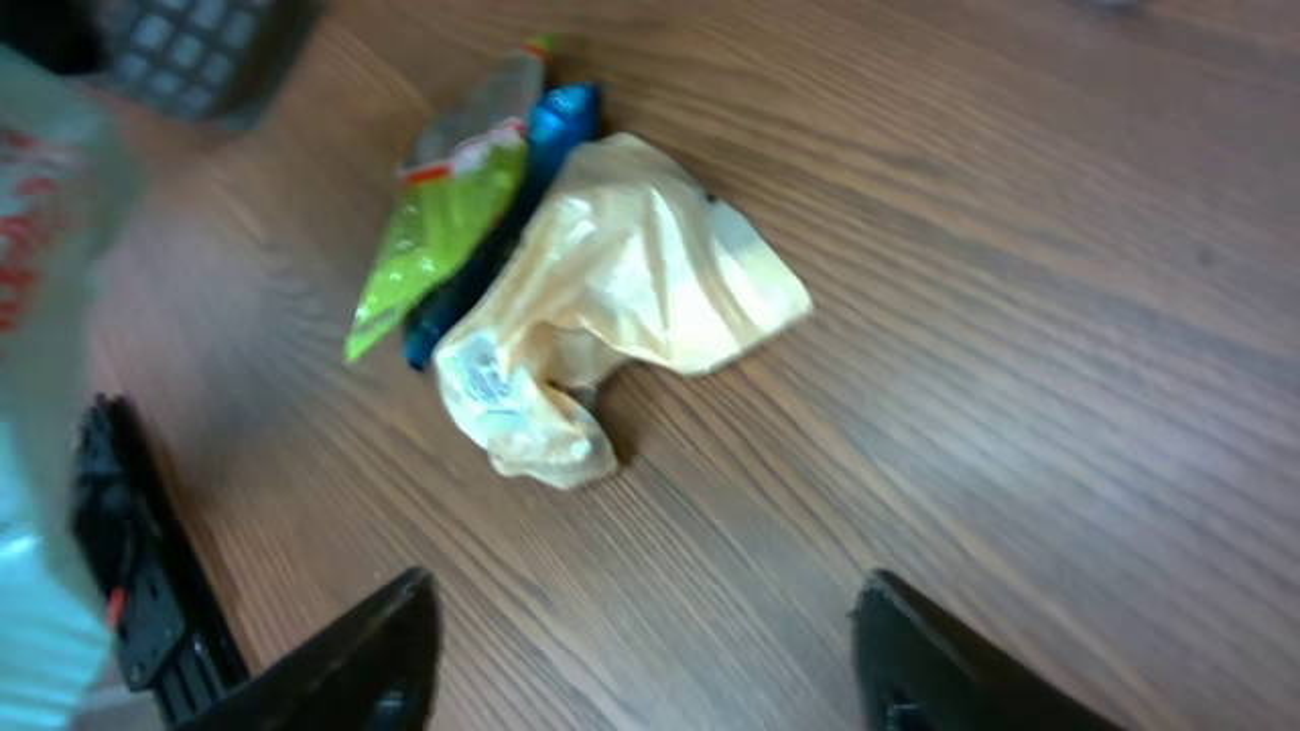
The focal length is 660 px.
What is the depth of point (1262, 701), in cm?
21.6
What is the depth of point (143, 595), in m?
0.455
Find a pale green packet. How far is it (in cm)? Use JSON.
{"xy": [462, 171], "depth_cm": 34.7}
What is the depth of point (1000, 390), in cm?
26.8
